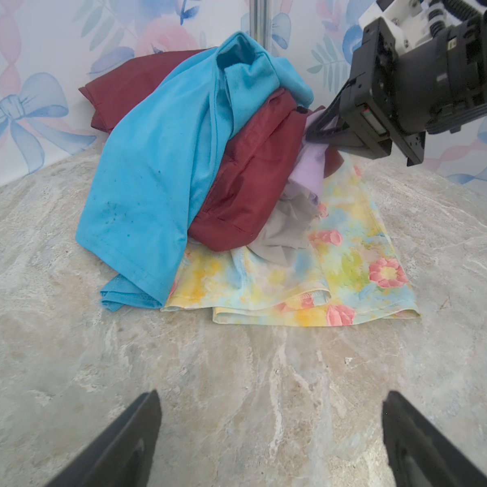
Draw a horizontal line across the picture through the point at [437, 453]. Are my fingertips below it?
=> no
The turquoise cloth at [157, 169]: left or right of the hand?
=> left
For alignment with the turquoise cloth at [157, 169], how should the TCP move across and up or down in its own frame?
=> left: 12.7 centimetres, up: 2.5 centimetres
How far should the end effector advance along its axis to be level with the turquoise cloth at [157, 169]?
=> 26.1 centimetres
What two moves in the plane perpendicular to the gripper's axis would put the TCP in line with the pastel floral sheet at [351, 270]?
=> right: 10.6 centimetres, down: 9.0 centimetres
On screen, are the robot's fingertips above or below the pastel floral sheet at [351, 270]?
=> below
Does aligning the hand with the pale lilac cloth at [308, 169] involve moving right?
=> yes
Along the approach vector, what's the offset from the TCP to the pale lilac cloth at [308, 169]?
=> 23.2 centimetres
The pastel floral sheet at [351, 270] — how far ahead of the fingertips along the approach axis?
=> 23.7 centimetres
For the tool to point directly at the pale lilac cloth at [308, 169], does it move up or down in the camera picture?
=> up
